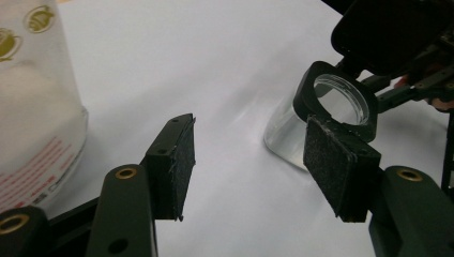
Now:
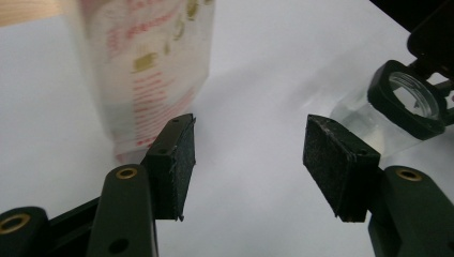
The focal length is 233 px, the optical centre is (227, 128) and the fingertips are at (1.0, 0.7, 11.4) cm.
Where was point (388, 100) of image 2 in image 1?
[311, 110]
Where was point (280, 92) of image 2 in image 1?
[209, 106]
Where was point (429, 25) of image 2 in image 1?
[348, 20]
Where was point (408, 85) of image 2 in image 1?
[339, 86]
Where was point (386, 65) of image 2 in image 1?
[310, 69]
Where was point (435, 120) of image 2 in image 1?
[365, 126]
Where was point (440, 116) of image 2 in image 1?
[370, 120]
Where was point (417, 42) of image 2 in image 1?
[340, 39]
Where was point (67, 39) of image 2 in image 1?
out of view
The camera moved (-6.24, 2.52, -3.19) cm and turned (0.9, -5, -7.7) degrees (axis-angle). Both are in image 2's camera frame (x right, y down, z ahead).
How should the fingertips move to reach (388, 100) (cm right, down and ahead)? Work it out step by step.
Match in image 1: (311, 110)
Lens distortion: small
Without the rotation = (311, 110) rotated by (-0.9, 5, 7.7) degrees = (336, 126)
Disparity in x = 336 - 388 = -52 px
Pixels from centre = 336 - 227 = 109 px
Depth = (focal length * move right - pixels from centre * move ahead) / disparity = (233 * (-6.24) - 109 * (-3.19)) / (-52) = (-1453.92 - (-347.71)) / (-52) = -1106.21 / (-52) = 21.3 cm
Right of the camera ~ 14.9 cm
Down from the camera ~ -2.6 cm
Offset = (right, down, depth) - fingertips = (14.9, -2.6, 21.3) - (1.0, 0.7, 11.4) = (13.9, -3.3, 9.9) cm
If I closed now, would that point be between the fingertips? no
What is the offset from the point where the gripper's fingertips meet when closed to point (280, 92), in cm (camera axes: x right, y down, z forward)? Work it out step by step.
Match in image 1: (209, 106)
Lens distortion: small
Without the rotation = (209, 106) rotated by (-0.9, 5, 7.7) degrees = (232, 109)
Disparity in x = 232 - 280 = -48 px
Pixels from centre = 232 - 227 = 5 px
Depth = (focal length * move right - pixels from centre * move ahead) / disparity = (233 * (-6.24) - 5 * (-3.19)) / (-48) = (-1453.92 - (-15.95)) / (-48) = -1437.97 / (-48) = 30.0 cm
Right of the camera = (x - centre x) * depth / focal length = (280 - 227) * 30.0 / 233 = 6.8 cm
Down from the camera = (y - centre y) * depth / focal length = (92 - 128) * 30.0 / 233 = -4.6 cm
Offset = (right, down, depth) - fingertips = (6.8, -4.6, 30.0) - (1.0, 0.7, 11.4) = (5.8, -5.3, 18.6) cm
If I closed now, would that point be between the fingertips? no
